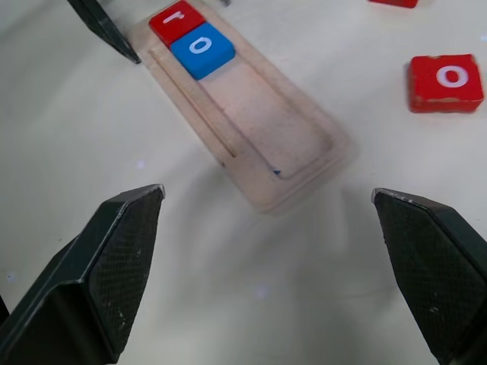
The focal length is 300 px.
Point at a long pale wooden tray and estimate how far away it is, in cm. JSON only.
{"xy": [272, 138], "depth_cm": 16.0}
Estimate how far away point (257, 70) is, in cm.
18.3
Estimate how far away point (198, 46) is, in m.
0.191
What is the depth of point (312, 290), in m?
0.126
